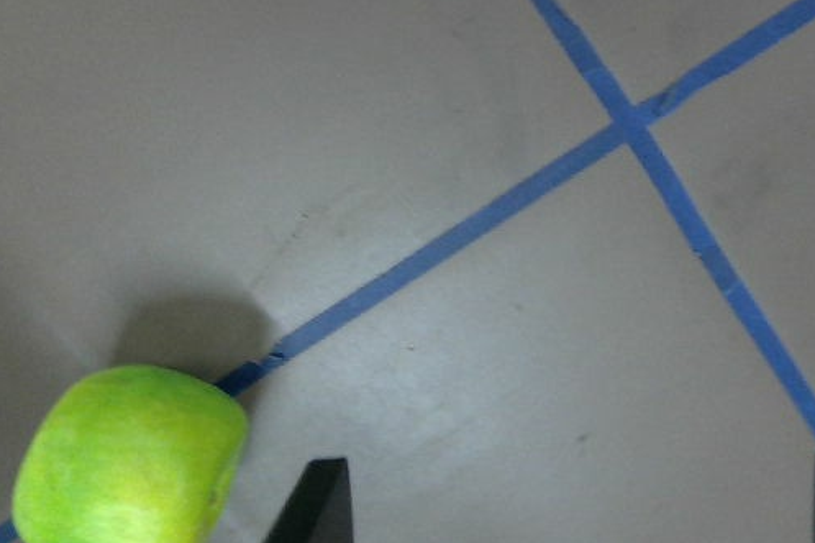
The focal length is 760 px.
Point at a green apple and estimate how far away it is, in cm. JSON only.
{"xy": [127, 474], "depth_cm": 27.5}
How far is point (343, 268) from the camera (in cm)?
31.6
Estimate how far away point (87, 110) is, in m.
0.295
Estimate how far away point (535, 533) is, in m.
0.355
